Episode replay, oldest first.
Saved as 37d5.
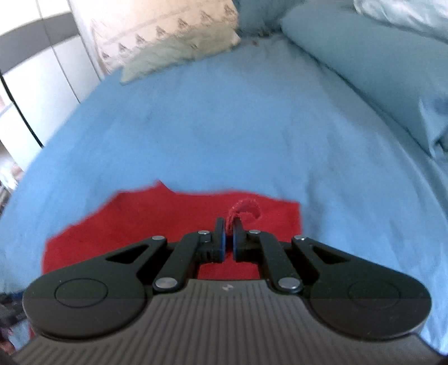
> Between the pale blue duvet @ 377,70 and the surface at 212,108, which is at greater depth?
the surface at 212,108
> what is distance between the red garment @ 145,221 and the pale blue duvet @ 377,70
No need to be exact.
46 cm
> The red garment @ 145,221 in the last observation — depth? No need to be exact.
28 cm
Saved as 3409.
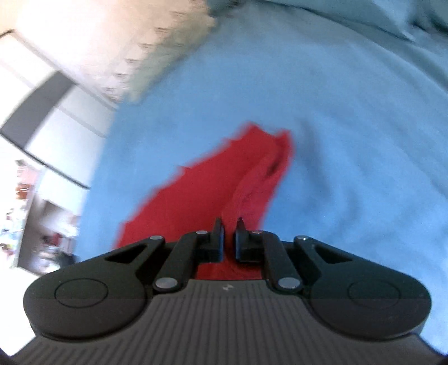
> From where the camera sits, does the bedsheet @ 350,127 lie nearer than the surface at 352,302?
no
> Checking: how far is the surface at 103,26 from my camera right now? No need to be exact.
95 cm
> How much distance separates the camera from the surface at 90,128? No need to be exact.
131 cm
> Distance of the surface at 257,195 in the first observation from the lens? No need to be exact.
26 cm
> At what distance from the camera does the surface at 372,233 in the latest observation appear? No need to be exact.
15 cm
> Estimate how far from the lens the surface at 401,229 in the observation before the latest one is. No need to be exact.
18 cm
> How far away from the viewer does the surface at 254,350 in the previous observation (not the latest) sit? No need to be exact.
3 cm
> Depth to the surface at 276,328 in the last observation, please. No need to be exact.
4 cm
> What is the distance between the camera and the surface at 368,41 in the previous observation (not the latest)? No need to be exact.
28 cm
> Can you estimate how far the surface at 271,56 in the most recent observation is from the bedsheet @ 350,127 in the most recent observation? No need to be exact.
28 cm
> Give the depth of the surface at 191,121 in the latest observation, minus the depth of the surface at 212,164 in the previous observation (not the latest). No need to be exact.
13 cm
